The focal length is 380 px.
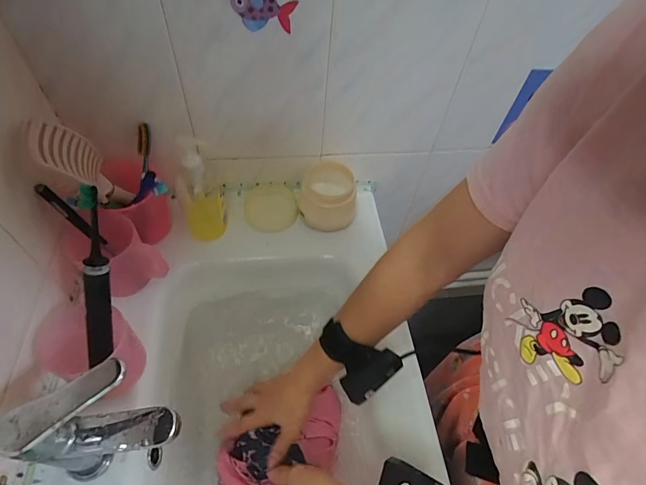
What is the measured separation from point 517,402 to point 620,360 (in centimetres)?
8.6

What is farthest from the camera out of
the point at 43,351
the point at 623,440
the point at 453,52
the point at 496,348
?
the point at 453,52

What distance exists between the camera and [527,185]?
0.27 m

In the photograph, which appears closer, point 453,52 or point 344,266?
point 453,52

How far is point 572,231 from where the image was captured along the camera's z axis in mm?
227

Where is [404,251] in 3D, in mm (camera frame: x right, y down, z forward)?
(84, 10, 392)

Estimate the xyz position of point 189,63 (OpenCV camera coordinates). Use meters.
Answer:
(-0.179, -0.238, 0.507)

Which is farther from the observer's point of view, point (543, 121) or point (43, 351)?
point (43, 351)

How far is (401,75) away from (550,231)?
379 millimetres

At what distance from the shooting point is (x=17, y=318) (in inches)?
17.17

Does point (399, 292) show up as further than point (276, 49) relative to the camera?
No

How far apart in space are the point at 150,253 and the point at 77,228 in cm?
9.5

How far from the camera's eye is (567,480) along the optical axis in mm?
214

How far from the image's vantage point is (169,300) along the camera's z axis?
1.952ft

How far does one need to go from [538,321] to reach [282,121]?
1.458ft

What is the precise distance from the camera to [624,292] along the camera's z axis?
7.78 inches

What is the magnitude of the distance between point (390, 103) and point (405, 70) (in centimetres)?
4.9

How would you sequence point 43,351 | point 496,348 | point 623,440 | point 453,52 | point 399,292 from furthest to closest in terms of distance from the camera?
point 453,52
point 43,351
point 399,292
point 496,348
point 623,440

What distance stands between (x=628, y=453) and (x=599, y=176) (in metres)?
0.14

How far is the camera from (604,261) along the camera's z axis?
209 millimetres

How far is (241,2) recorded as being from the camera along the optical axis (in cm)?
43.1

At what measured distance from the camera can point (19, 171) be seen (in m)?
0.44

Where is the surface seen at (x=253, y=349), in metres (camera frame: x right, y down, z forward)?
(-0.107, 0.164, 0.582)
